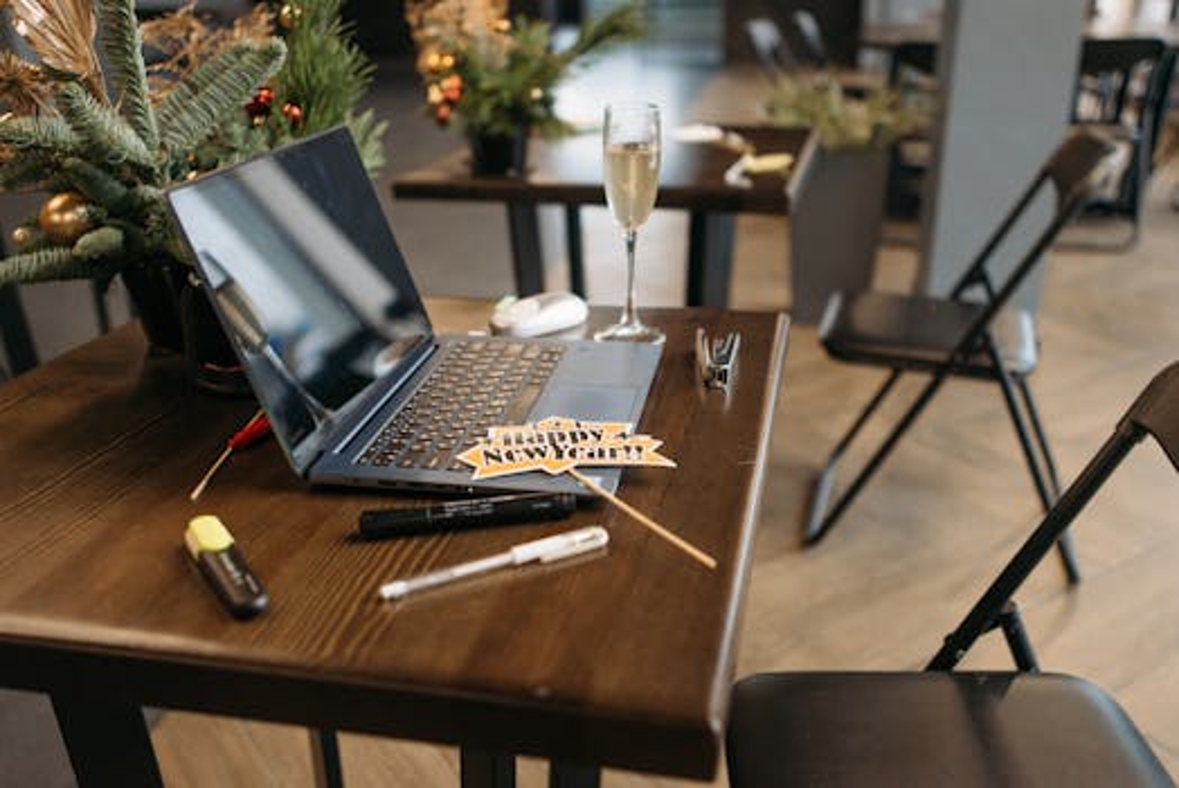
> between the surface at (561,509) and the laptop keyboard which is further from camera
The laptop keyboard.
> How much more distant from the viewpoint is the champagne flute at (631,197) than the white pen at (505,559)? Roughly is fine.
36 centimeters.
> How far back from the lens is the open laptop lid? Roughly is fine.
100 centimeters.
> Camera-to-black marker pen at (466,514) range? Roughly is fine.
90 centimeters.
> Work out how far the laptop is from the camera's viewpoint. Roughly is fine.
107 centimeters.
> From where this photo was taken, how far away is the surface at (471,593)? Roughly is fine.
84 centimeters.
